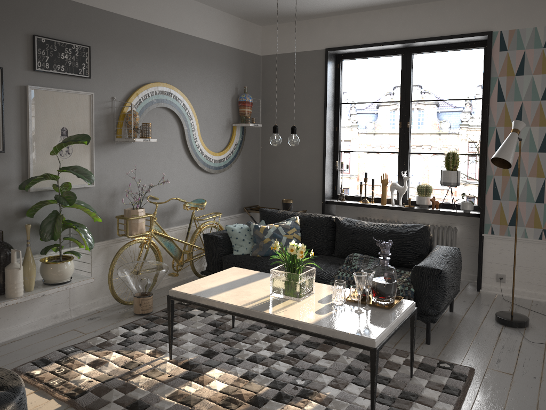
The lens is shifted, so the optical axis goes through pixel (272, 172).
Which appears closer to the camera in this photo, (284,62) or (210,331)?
(210,331)

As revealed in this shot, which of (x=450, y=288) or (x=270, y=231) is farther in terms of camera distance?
(x=270, y=231)

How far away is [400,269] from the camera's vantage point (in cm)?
392

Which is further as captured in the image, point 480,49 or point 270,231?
point 480,49

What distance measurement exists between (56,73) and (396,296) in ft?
9.97

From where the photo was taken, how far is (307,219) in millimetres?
4695

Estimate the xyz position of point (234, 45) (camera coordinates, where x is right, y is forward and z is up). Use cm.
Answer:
(-47, 568, 153)

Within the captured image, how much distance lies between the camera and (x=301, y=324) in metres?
2.60

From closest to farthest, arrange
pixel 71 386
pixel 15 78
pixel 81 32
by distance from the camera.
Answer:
pixel 71 386 → pixel 15 78 → pixel 81 32

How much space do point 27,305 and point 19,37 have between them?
2.04 metres

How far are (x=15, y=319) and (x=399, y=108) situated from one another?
35.4m

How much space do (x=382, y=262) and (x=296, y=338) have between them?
1076mm

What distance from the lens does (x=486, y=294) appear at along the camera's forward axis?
4.73 metres

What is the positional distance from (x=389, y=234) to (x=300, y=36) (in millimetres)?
2864

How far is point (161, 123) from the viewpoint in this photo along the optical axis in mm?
4735

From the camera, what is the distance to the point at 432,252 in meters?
4.04

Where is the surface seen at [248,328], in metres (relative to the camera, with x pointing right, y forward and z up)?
(-0.20, 3.74, -1.23)

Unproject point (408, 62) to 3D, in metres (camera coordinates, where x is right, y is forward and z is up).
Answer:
(1.53, 5.35, 1.25)

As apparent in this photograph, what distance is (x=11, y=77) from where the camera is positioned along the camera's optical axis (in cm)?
346

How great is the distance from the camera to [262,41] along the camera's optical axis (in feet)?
20.2

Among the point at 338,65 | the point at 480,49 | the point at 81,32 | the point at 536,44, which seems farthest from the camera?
the point at 480,49

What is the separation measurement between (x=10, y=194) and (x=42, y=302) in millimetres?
913

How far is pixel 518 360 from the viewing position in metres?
3.30
